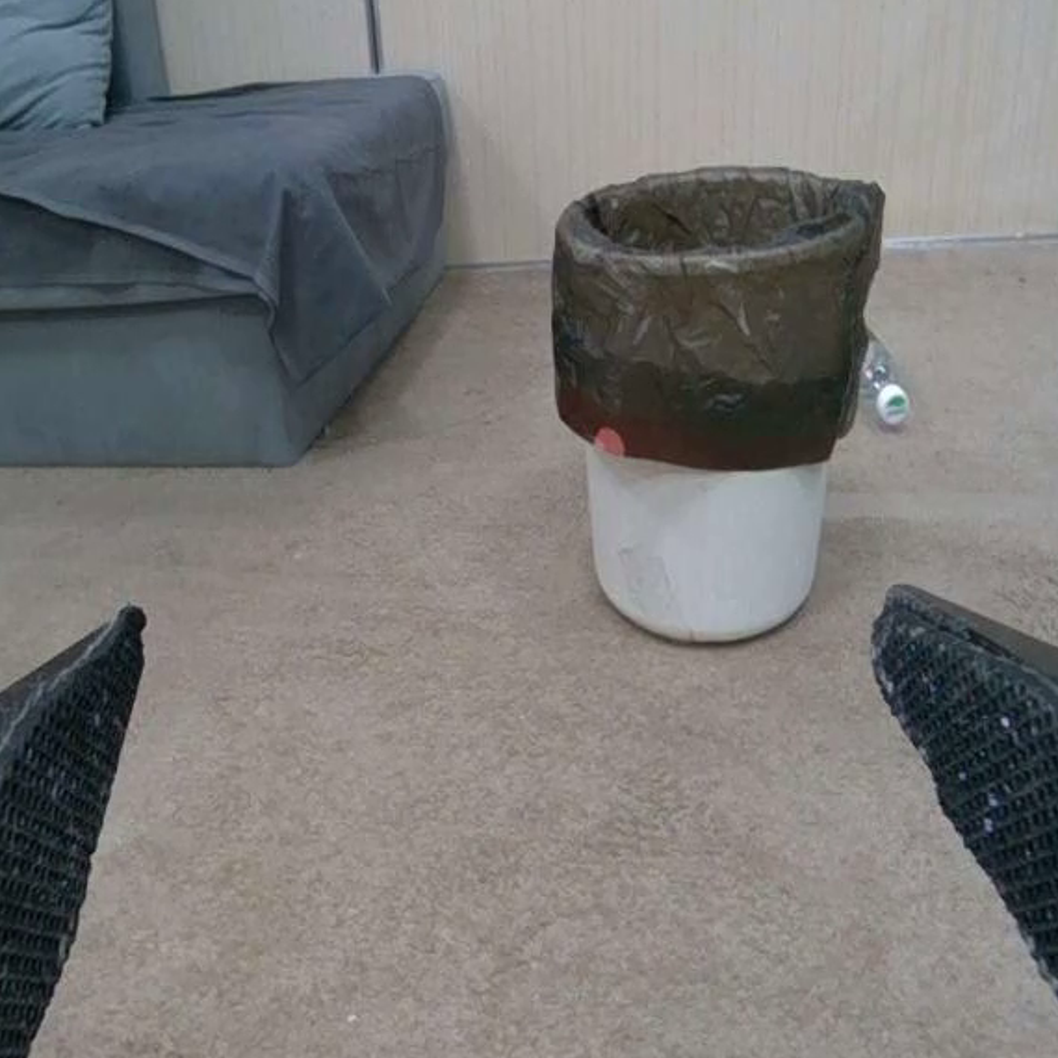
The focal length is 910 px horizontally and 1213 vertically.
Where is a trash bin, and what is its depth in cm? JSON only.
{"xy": [709, 286], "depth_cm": 63.0}
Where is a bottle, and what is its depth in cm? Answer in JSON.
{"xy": [882, 388], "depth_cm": 102.2}
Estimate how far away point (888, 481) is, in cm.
93.2
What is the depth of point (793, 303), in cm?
64.1
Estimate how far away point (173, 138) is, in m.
1.19
